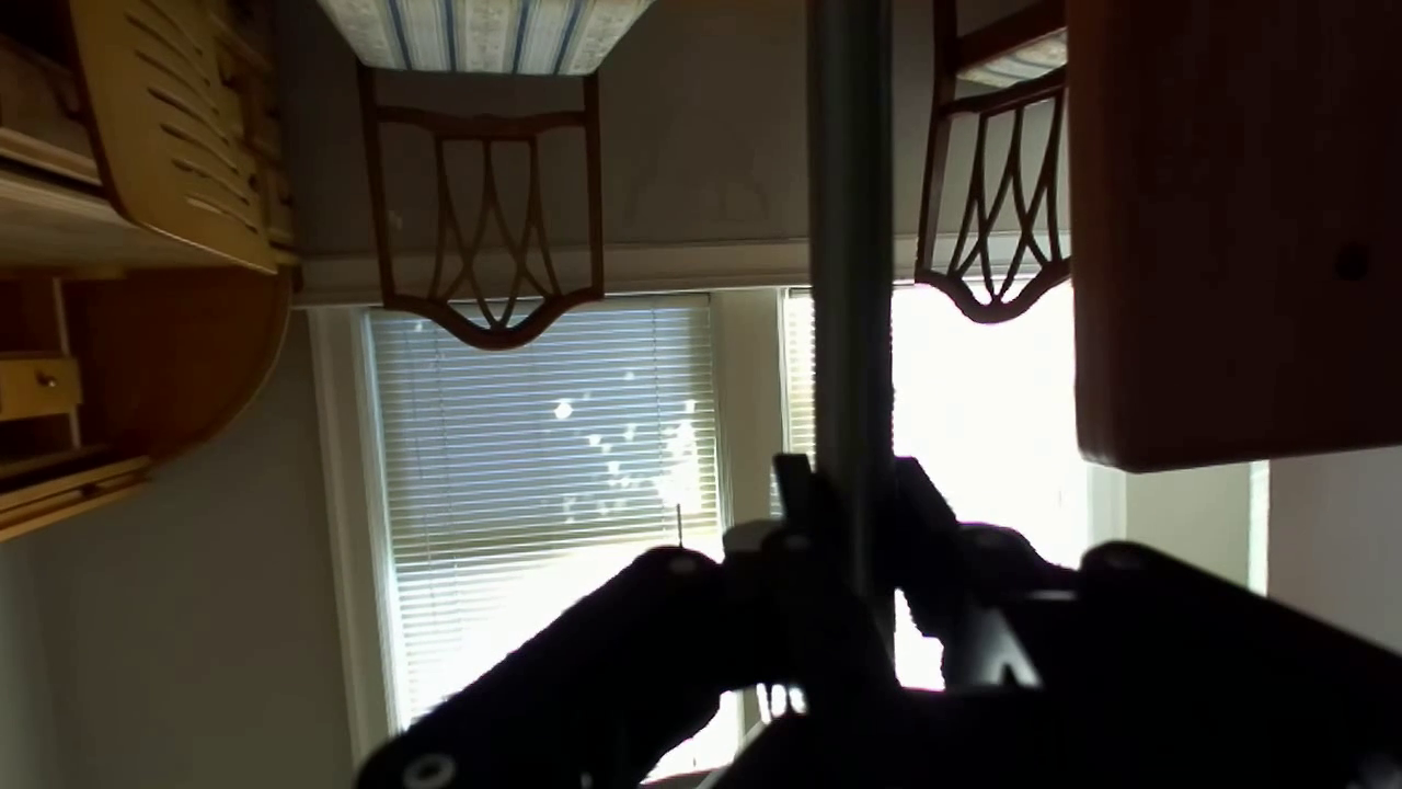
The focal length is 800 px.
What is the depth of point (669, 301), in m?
1.64
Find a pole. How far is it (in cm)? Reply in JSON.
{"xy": [849, 305], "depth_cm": 14.6}
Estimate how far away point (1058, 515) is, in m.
1.83
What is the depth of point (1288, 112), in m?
0.25
